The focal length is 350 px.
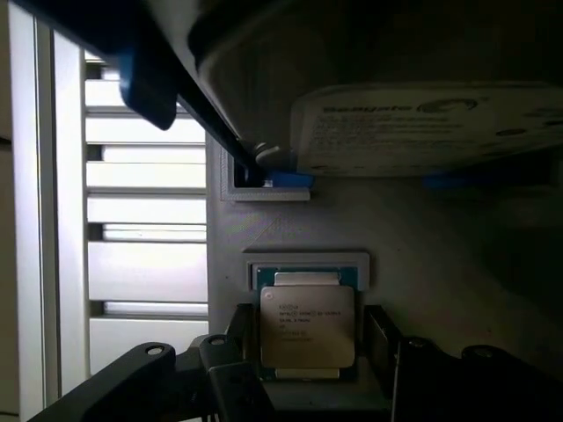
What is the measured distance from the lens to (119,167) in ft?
0.559

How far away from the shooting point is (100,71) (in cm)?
17.0

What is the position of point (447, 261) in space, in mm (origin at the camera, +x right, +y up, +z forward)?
(78, -22, 161)

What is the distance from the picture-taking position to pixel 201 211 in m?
0.169

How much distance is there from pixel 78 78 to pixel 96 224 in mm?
72

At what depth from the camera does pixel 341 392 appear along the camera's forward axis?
0.520 ft

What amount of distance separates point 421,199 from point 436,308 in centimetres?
5.2

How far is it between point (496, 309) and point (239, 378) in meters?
0.136

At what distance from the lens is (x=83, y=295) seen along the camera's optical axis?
0.174 meters

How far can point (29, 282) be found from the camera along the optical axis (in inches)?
6.75

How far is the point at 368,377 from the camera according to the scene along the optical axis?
157 millimetres

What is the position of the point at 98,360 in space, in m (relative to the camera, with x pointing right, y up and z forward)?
(-0.093, -0.074, 0.175)

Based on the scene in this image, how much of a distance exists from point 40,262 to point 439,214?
0.196 metres

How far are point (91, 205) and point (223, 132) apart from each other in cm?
12.8

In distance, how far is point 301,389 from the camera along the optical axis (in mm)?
158

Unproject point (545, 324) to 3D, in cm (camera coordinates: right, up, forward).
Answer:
(12.4, -5.2, 16.0)

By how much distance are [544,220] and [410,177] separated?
6.5 centimetres

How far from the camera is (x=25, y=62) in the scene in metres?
0.166
